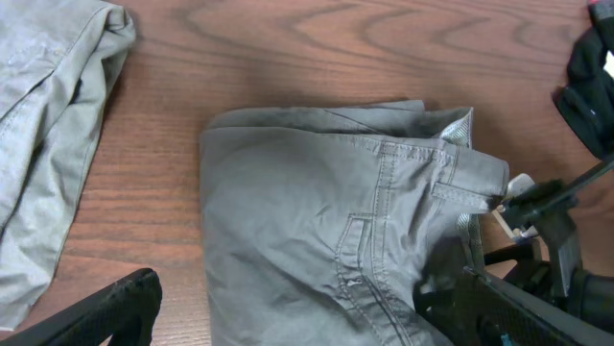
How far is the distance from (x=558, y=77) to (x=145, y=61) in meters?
0.532

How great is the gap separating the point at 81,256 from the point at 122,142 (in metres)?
0.100

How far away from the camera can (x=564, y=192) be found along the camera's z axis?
22.9cm

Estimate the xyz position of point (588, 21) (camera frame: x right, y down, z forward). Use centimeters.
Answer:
(43.6, -23.7, 48.3)

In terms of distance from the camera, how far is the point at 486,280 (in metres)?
0.083

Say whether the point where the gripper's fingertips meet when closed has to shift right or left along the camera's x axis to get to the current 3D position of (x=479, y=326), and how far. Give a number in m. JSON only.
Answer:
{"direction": "right", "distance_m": 0.046}

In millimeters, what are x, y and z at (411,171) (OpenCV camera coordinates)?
(100, -2, 307)

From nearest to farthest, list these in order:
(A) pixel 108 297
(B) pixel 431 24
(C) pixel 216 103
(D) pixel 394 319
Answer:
(A) pixel 108 297 < (D) pixel 394 319 < (C) pixel 216 103 < (B) pixel 431 24

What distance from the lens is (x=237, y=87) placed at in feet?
1.045

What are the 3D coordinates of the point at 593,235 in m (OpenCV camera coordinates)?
(0.348, 0.077, 0.378)

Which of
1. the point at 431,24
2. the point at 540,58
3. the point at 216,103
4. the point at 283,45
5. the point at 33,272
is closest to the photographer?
the point at 33,272

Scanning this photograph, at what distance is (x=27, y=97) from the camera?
0.226 m

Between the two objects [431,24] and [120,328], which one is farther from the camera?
[431,24]

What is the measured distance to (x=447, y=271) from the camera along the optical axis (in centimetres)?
30.9

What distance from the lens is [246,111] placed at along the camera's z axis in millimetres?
306

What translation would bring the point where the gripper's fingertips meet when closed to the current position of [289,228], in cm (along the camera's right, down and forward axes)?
(-1.8, 1.6, 18.9)

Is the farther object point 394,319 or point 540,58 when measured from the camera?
point 540,58

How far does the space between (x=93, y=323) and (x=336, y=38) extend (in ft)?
1.181

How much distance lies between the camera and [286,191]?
28.7cm

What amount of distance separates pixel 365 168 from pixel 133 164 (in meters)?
0.214

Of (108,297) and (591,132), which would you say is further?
(591,132)

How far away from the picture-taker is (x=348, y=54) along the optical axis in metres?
0.362

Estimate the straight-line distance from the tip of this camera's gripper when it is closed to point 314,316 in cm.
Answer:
19.9

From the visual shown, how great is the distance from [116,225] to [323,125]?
208mm

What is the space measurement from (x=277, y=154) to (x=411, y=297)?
0.186m

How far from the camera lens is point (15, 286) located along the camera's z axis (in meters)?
0.225

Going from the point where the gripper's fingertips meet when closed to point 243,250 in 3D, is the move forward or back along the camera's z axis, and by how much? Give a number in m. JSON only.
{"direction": "forward", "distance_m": 0.177}
